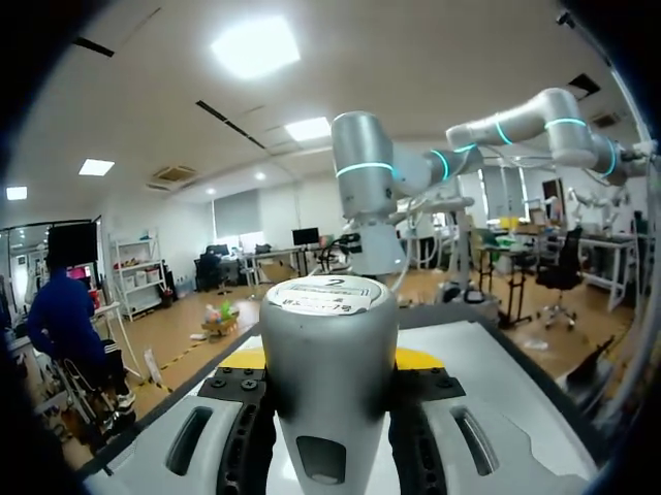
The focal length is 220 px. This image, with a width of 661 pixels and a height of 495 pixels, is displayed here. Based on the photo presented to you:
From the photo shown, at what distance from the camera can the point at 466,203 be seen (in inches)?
64.59

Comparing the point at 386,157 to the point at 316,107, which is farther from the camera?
the point at 316,107

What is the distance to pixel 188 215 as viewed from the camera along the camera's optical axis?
181.93 inches

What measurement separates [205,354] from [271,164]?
11.479 ft

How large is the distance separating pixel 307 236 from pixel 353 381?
15.509 ft

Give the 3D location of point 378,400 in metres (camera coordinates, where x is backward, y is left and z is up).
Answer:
(-0.070, -0.016, -0.056)

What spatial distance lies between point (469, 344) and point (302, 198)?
5.007 metres

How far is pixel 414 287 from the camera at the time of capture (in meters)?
3.322

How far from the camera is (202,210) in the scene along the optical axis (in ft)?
16.605

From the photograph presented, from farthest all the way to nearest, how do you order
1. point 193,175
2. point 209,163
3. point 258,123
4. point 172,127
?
point 193,175 → point 209,163 → point 258,123 → point 172,127

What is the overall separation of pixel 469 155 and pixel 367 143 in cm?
43.5

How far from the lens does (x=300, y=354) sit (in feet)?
0.206

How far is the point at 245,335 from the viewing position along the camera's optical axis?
1.844ft

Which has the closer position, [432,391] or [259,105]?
[432,391]

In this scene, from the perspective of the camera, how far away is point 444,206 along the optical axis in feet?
5.480

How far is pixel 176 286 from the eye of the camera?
4.070 metres

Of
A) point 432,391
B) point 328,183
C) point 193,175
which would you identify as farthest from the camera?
point 328,183

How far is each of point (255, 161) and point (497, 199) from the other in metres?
5.154

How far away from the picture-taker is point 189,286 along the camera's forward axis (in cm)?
450.4

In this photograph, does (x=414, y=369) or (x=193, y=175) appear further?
(x=193, y=175)

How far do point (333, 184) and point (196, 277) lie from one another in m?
4.117

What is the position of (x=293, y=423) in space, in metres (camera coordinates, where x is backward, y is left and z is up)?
(-0.069, 0.017, -0.069)

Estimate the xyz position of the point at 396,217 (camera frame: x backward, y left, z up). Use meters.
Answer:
(-1.471, -0.419, 0.268)
